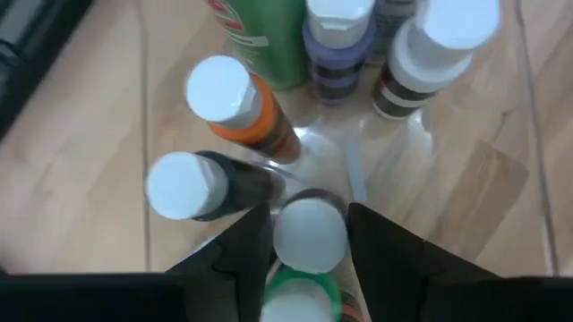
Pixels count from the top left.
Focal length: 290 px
Q: To drag a cursor across this photo from the brown paint bottle located at (231, 101) to the white bottle located at (454, 25), which way would you move the mouse, right or left?
A: right
Q: If the picture were mirrored horizontally, on which side of the white bottle located at (454, 25) would the brown paint bottle located at (231, 101) show up, right or left?
A: right
